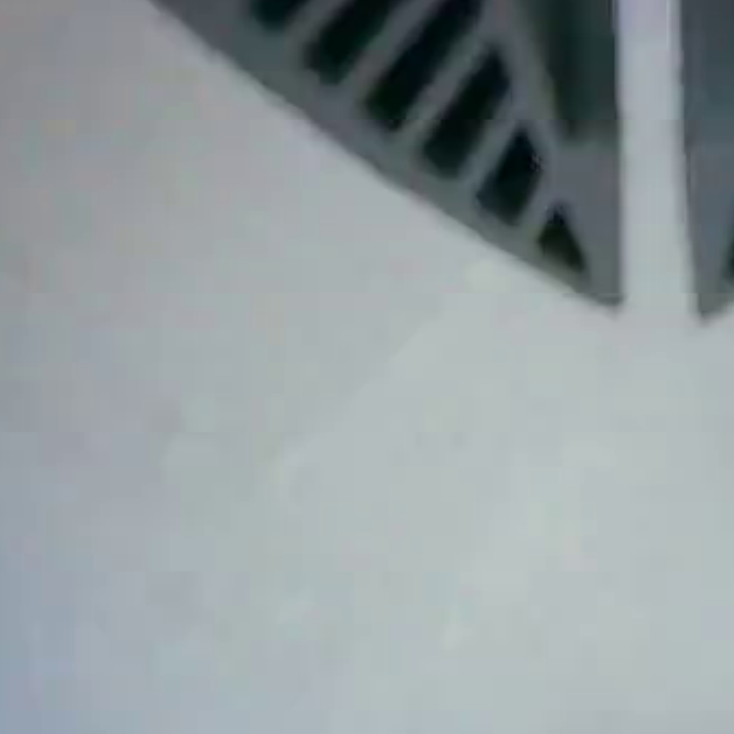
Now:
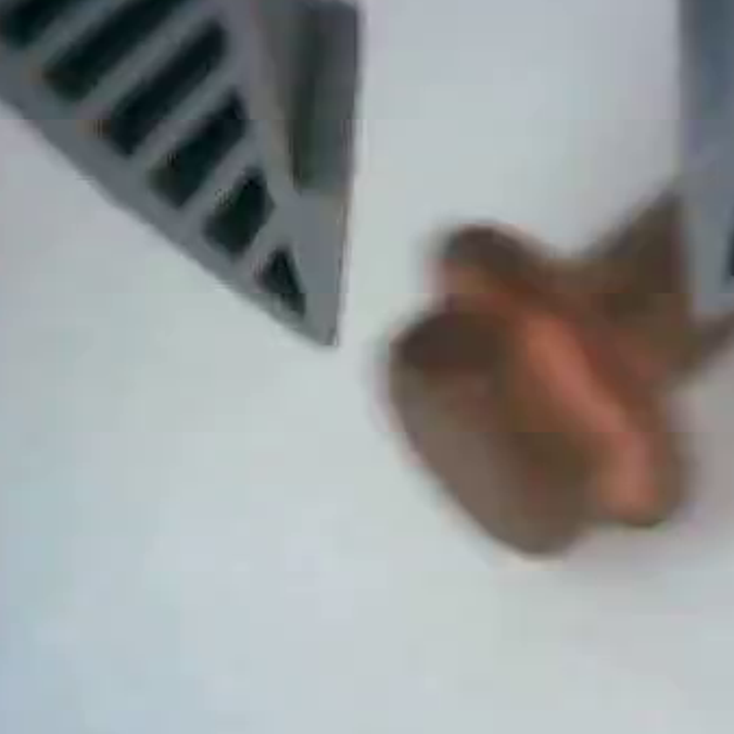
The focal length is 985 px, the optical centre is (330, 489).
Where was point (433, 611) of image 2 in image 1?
[356, 481]
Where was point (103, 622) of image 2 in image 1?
[81, 365]
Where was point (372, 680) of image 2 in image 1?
[284, 525]
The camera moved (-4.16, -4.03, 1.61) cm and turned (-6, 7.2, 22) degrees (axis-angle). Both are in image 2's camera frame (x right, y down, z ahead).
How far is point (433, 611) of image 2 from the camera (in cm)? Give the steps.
Match in image 1: (356, 481)
Lens distortion: small
Without the rotation = (356, 481) rotated by (6, -7.2, -22) degrees = (210, 394)
Parallax in x = 210 - 433 = -223 px
Pixels from centre = 210 - 330 = -120 px
Depth = (focal length * move right - pixels from centre * move ahead) / parallax = (985 * (-4.16) - (-120) * 1.61) / (-223) = (-4097.6 - (-193.2)) / (-223) = -3904.4 / (-223) = 17.5 cm
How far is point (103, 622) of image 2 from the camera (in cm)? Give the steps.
Match in image 1: (81, 365)
Lens distortion: small
Without the rotation = (81, 365) rotated by (6, -7.2, -22) degrees = (-108, 387)
Parallax in y = 387 - 622 = -235 px
Pixels from centre = 387 - 489 = -102 px
Depth = (focal length * move down - pixels from centre * move ahead) / parallax = (985 * (-4.03) - (-102) * 1.61) / (-235) = (-3969.55 - (-164.22)) / (-235) = -3805.33 / (-235) = 16.2 cm
